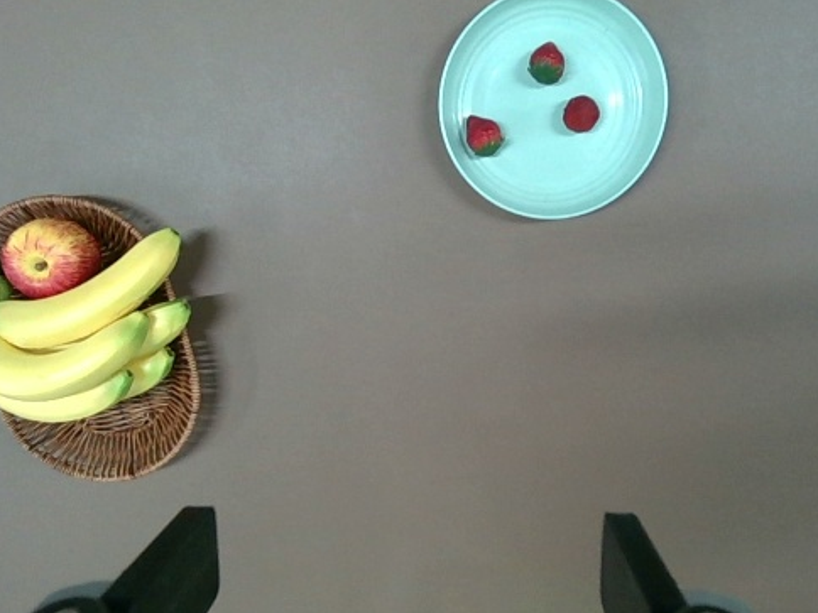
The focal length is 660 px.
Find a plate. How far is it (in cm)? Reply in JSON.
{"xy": [553, 173], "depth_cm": 59.8}
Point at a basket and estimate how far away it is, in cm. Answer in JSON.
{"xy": [120, 443], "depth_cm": 65.3}
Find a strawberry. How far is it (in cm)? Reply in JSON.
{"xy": [545, 63], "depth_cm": 55.4}
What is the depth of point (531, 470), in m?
0.662
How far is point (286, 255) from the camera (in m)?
0.624
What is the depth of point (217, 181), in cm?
61.1
